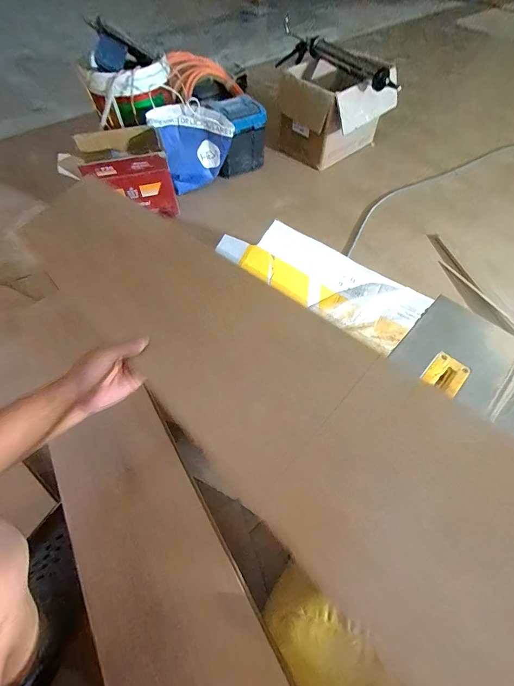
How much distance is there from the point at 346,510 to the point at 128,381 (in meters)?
0.437

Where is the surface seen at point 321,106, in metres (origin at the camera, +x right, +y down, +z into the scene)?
(0.213, -0.782, 1.000)

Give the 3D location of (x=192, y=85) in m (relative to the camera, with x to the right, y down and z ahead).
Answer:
(-0.240, -0.957, 1.126)

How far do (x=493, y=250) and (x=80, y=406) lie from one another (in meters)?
1.215

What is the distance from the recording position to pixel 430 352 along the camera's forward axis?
487mm

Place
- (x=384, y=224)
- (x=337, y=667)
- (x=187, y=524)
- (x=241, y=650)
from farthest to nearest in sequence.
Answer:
(x=384, y=224), (x=187, y=524), (x=241, y=650), (x=337, y=667)

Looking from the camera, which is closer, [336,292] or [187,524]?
[187,524]

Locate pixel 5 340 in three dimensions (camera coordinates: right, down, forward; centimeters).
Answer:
(-64.9, -0.6, 78.2)

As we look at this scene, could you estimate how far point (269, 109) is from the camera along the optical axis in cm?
121.0

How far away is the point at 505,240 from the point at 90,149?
136.6cm

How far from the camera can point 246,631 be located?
408mm

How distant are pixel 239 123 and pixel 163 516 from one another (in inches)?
44.76

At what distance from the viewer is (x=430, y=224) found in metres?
1.009

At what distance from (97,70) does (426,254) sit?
1123mm

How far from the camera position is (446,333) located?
0.497m

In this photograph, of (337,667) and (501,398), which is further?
(501,398)

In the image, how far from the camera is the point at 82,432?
0.499m

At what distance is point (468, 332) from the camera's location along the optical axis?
49.6 centimetres

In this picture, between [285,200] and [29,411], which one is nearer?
[29,411]

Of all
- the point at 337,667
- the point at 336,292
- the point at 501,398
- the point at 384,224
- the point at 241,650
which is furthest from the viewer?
the point at 384,224

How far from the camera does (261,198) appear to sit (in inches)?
44.56

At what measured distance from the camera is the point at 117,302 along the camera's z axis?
32.36 inches
